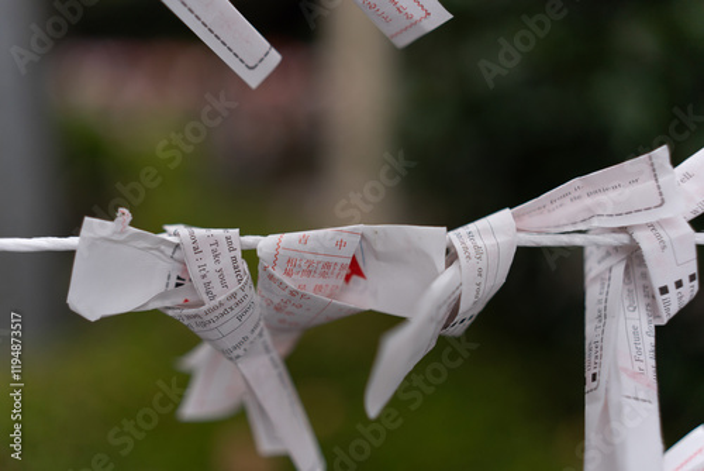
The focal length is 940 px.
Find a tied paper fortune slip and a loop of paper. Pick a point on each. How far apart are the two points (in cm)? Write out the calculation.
Tied paper fortune slip: pixel (338, 279), depth: about 26.6 cm
Loop of paper: pixel (441, 301), depth: about 24.8 cm
Gap in the image plane: about 2.8 cm
Depth gap = 26.6 - 24.8 = 1.8 cm
Total distance = sqrt(gap in the image plane^2 + depth gap^2) = sqrt(2.8^2 + 1.8^2) = 3.3 cm
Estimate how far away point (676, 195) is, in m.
0.260
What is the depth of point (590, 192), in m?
0.264
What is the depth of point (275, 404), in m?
0.289
